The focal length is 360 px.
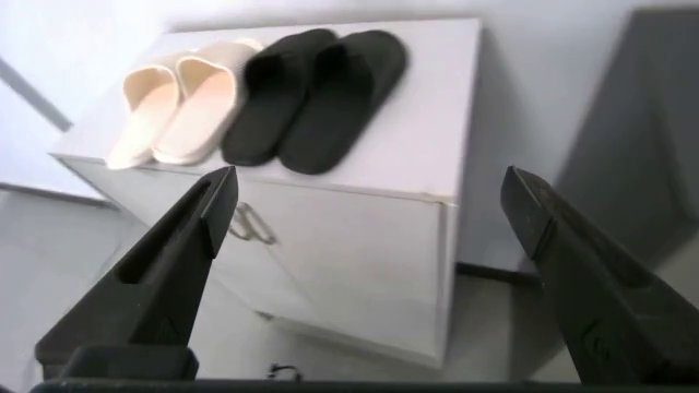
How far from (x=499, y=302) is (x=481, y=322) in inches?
3.01

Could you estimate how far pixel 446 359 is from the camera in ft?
3.112

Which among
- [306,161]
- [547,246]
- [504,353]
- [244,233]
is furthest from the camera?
[504,353]

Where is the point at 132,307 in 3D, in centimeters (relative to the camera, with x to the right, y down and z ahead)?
(-4.1, 2.2, 6.9)

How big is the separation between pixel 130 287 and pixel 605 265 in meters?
0.106

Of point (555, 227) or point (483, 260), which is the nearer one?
point (555, 227)

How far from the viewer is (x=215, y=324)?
3.602ft

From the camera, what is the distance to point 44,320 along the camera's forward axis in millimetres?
1216

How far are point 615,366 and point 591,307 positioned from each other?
13mm

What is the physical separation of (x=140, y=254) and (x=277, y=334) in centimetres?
106.0

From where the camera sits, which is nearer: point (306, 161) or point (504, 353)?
point (306, 161)

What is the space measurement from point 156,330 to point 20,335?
162.7cm

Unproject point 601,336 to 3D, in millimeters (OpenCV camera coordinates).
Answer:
(57, 32, 78)

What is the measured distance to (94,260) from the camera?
1278 mm

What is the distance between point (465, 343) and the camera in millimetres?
958

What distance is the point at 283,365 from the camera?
1.014 m

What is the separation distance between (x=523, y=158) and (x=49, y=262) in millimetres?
1604

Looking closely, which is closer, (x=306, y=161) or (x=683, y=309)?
(x=683, y=309)

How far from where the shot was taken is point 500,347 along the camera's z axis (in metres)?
0.942

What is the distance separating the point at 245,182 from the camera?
0.439 m

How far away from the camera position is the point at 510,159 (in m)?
0.724

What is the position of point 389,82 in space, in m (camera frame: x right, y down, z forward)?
(0.053, -0.135, 0.427)

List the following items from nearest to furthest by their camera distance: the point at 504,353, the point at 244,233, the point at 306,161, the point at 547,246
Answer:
the point at 547,246 → the point at 306,161 → the point at 244,233 → the point at 504,353
